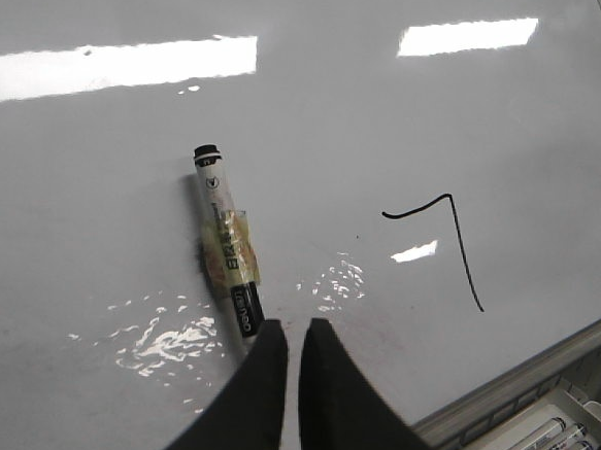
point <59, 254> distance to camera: 26 centimetres.
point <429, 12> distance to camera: 40 centimetres.
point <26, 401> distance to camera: 25 centimetres.
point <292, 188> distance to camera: 33 centimetres.
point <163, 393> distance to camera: 27 centimetres.
